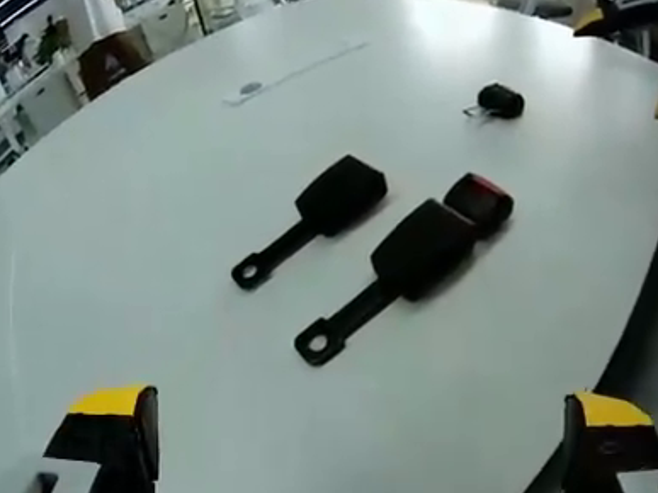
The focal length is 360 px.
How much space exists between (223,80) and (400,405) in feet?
1.997

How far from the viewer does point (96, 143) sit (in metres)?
0.565

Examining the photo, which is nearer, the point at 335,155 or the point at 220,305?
the point at 220,305

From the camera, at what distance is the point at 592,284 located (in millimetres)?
236

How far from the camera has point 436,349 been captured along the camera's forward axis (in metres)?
0.238

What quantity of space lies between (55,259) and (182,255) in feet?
0.739

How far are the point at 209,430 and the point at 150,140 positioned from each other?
45.6 cm

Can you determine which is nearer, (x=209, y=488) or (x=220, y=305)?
(x=209, y=488)

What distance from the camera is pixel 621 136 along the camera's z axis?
33.0cm

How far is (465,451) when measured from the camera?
0.624 ft

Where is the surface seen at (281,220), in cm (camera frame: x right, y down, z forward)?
(-4.6, -2.5, 34.3)

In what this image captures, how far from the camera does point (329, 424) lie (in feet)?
0.723

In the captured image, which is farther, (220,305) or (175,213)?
(175,213)

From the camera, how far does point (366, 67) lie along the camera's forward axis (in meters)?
0.523

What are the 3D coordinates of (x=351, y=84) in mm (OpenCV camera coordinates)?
(30, -238, 492)

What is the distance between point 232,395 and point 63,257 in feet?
1.043

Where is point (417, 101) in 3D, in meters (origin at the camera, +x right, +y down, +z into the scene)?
(0.114, -0.189, 0.434)

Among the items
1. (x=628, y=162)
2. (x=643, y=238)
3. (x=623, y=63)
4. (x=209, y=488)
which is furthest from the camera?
(x=623, y=63)

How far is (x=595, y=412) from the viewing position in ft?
0.244

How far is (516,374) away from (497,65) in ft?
1.580

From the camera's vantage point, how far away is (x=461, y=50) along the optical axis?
0.524m

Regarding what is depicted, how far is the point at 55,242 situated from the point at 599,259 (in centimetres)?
63.9

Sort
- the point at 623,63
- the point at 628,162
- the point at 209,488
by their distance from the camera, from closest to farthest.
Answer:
the point at 209,488 → the point at 628,162 → the point at 623,63
